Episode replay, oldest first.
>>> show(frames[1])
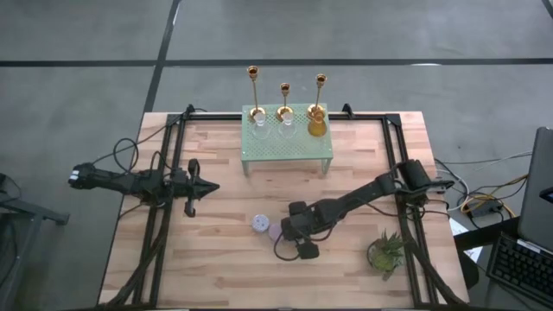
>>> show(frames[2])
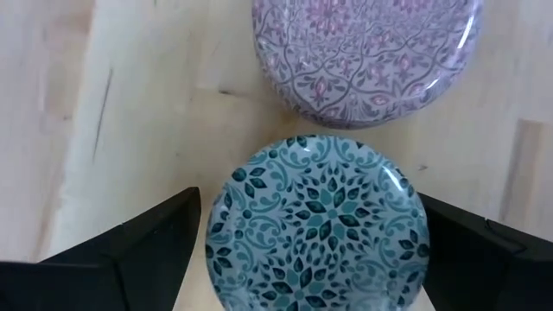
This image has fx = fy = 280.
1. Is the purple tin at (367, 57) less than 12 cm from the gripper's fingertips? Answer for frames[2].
yes
